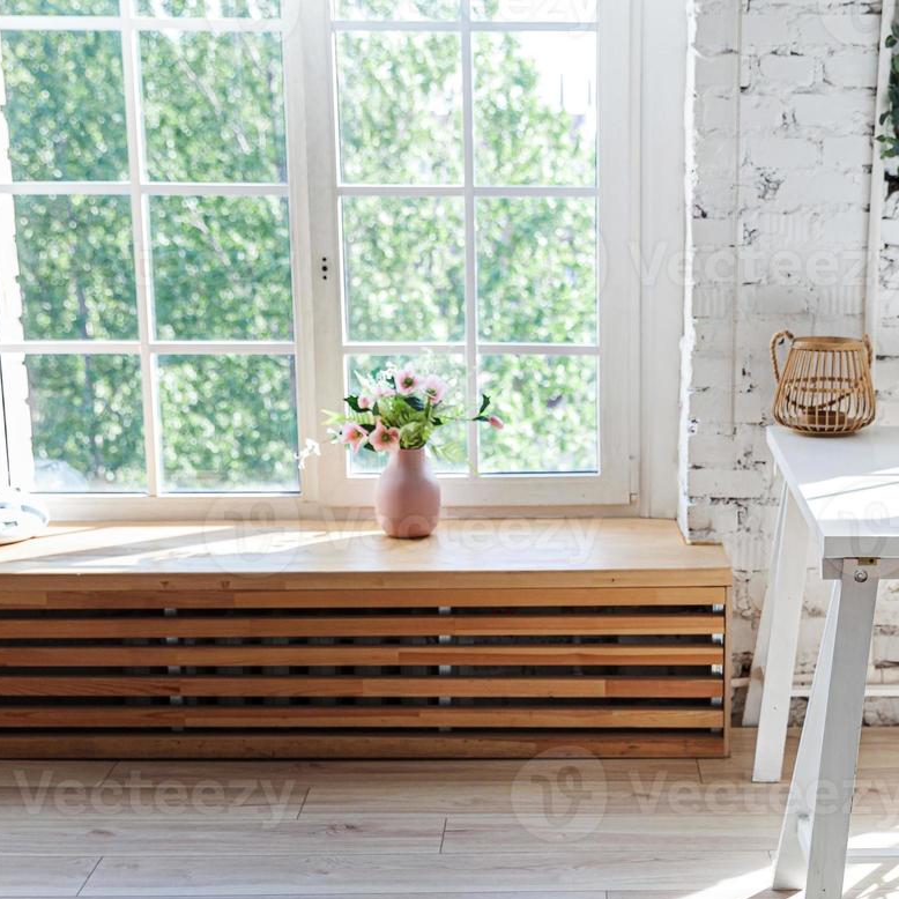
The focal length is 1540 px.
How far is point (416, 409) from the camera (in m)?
3.447
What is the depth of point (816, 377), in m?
3.145
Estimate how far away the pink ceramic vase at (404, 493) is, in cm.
350.8
